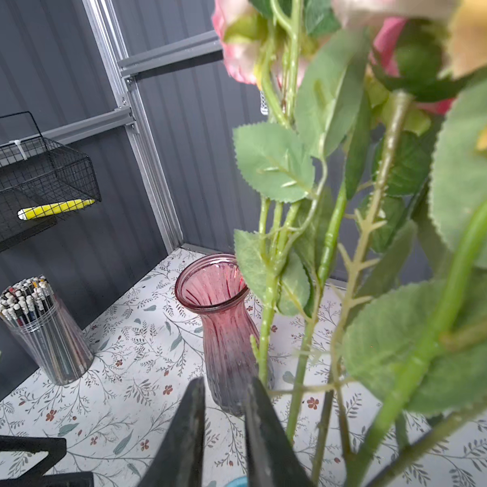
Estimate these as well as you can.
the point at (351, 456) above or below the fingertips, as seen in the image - below
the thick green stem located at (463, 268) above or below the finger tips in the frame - above
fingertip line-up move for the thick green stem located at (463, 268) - right: 2.3 in, up: 2.0 in
